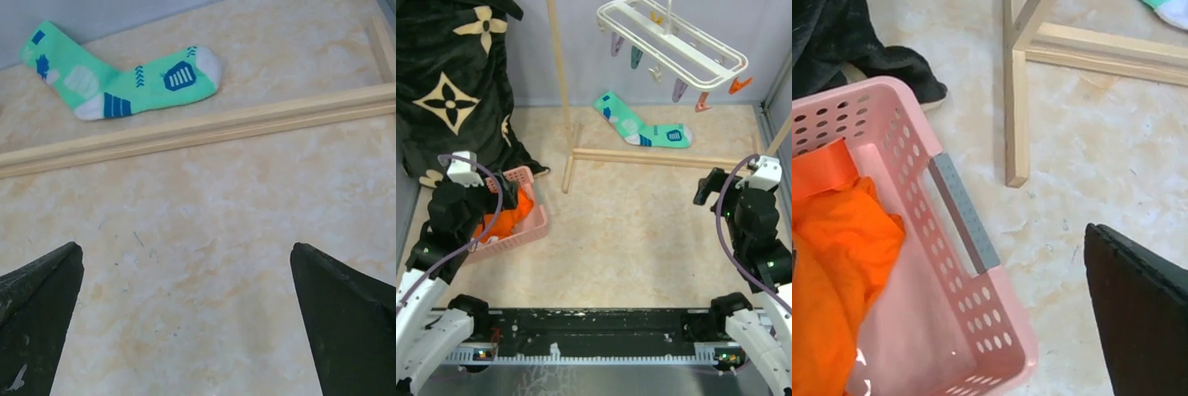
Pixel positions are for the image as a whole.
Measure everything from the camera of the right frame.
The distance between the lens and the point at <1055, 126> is 18.2 inches.
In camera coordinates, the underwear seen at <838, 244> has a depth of 13.4 inches.
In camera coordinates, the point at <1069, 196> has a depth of 17.3 inches.
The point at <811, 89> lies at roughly 12.3 inches from the camera.
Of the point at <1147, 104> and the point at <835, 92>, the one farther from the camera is the point at <1147, 104>.
